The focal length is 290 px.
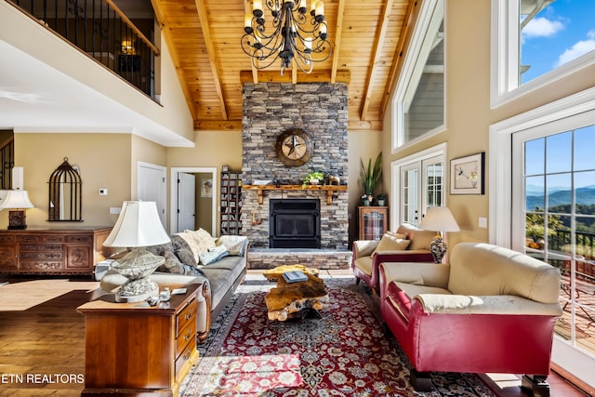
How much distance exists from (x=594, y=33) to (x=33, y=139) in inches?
300

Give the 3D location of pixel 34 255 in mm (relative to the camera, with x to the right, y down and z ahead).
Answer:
(-4257, 919, 4699)

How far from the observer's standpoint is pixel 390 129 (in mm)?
6156

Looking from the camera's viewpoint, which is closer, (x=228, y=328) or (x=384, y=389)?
(x=384, y=389)

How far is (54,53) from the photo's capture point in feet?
9.54

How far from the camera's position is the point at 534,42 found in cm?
270

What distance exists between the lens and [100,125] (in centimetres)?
510

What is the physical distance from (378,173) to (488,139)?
369 centimetres

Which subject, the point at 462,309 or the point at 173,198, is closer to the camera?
the point at 462,309

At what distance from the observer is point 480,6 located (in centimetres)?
321

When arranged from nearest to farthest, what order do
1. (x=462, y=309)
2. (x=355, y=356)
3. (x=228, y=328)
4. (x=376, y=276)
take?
(x=462, y=309) < (x=355, y=356) < (x=228, y=328) < (x=376, y=276)

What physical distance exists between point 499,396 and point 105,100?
506 centimetres

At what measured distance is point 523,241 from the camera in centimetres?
275

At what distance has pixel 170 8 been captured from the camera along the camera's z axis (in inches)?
193

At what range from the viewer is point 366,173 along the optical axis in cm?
679

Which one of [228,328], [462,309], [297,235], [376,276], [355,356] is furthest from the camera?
[297,235]

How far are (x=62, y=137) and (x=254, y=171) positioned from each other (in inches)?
138

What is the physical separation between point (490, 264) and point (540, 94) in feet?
4.82

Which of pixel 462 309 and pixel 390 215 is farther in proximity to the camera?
pixel 390 215

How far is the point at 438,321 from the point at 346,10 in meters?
4.92

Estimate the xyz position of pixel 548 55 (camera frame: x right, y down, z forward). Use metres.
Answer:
(2.18, -1.24, 2.51)

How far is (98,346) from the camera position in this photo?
1863 millimetres

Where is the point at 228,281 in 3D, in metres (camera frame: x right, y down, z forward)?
(-0.80, 0.96, 3.36)
